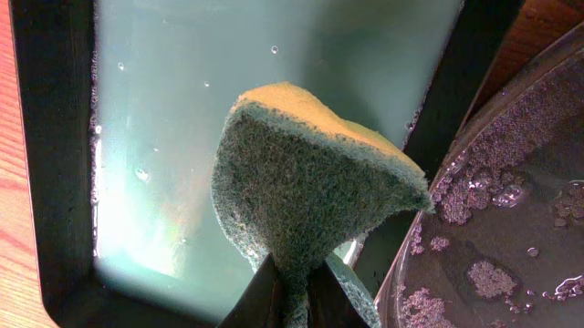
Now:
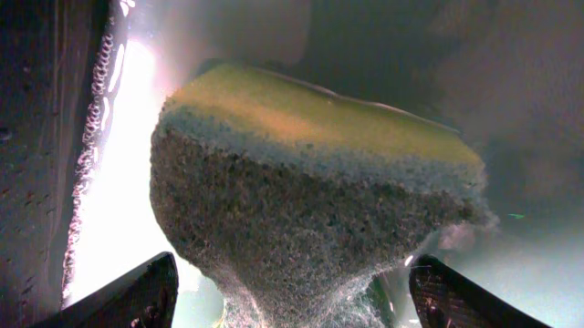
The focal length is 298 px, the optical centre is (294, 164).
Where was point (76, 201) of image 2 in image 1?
[92, 149]
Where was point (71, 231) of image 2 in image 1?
[92, 173]
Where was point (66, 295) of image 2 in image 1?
[95, 236]
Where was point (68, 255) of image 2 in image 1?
[93, 195]
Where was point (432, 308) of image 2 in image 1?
on the gripper
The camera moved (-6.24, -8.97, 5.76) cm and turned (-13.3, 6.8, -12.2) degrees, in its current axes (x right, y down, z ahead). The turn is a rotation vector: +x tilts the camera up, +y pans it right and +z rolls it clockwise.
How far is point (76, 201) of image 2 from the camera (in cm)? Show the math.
In image 1: (92, 149)
Lens distortion: small
With the camera's turn undone = (92, 149) rotated by (13.3, -6.8, 12.2) degrees = (38, 18)
Parallax in y = 18 − 201 = -183 px
Pixels from centre = 18 − 164 = -146 px
Depth = (focal length × move down − pixels from centre × move ahead) ÷ parallax = (298 × (-8.97) − (-146) × 5.76) ÷ (-183) = (-2673.06 − (-840.96)) ÷ (-183) = -1832.1 ÷ (-183) = 10.0 cm
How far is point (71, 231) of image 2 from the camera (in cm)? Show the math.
In image 1: (92, 173)
Lens distortion: small
With the camera's turn undone = (92, 173) rotated by (13.3, -6.8, 12.2) degrees = (37, 47)
Parallax in y = 47 − 231 = -184 px
Pixels from centre = 47 − 164 = -117 px
Depth = (focal length × move down − pixels from centre × move ahead) ÷ parallax = (298 × (-8.97) − (-117) × 5.76) ÷ (-184) = (-2673.06 − (-673.92)) ÷ (-184) = -1999.14 ÷ (-184) = 10.9 cm
